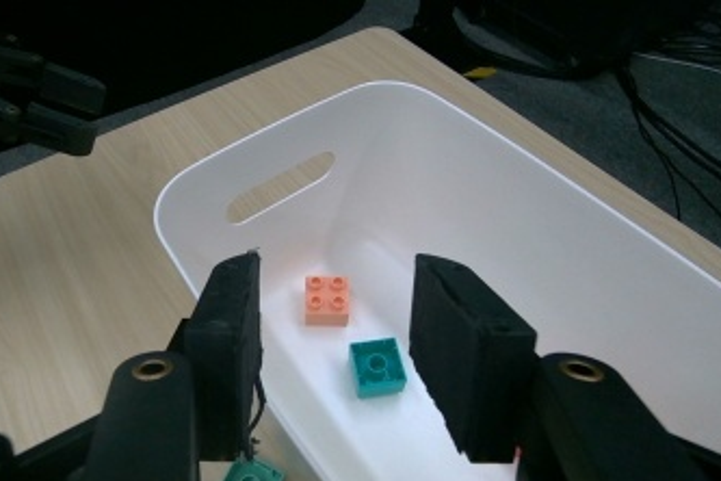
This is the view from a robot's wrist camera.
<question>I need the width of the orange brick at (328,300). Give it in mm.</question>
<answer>approximately 31 mm</answer>
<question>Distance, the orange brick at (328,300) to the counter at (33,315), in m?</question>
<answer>approximately 0.229 m</answer>
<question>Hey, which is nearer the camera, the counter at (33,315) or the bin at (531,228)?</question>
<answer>the bin</answer>
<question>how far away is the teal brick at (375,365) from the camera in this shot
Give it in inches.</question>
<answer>approximately 12.5 in</answer>
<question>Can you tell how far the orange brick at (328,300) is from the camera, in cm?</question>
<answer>approximately 34.5 cm</answer>
